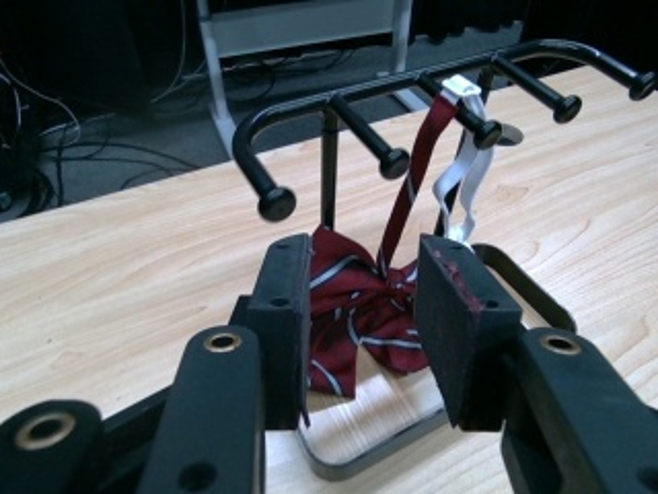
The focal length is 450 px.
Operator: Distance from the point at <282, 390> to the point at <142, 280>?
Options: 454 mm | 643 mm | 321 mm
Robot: 321 mm
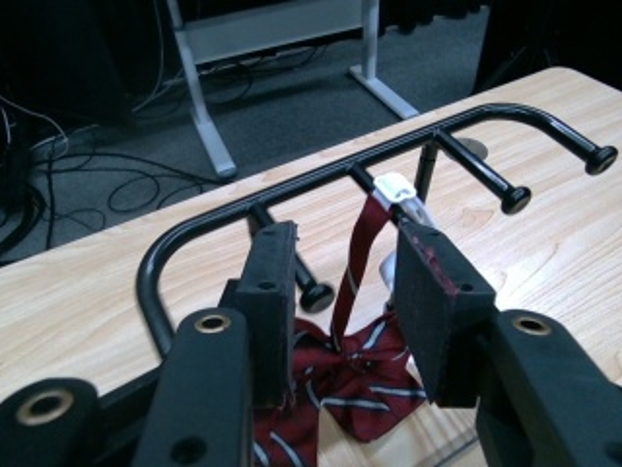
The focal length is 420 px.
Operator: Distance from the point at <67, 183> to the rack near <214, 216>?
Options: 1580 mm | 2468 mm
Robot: 1580 mm
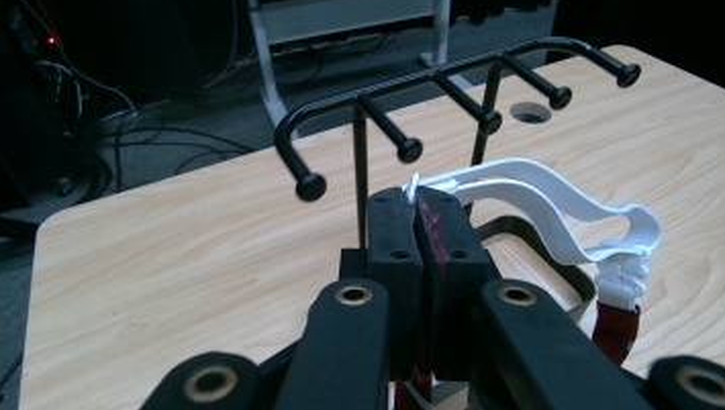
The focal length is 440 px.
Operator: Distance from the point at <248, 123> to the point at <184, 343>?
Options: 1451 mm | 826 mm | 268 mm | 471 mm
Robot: 1451 mm
